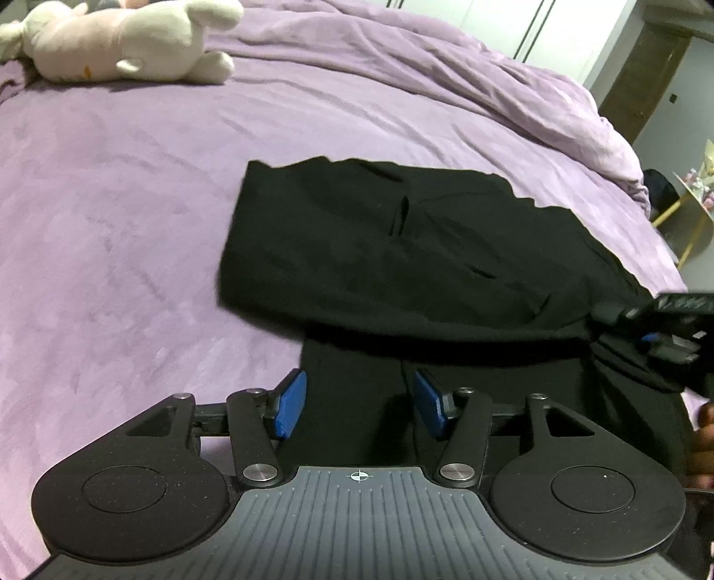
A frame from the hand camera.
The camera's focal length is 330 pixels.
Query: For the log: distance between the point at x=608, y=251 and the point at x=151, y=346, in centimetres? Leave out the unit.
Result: 51.2
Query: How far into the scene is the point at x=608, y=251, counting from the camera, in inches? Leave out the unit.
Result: 14.4
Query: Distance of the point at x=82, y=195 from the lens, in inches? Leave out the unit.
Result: 7.8
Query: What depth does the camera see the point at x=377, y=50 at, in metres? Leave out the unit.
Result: 0.569
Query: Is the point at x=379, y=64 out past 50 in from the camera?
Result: No.
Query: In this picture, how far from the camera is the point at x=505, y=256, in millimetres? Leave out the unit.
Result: 281
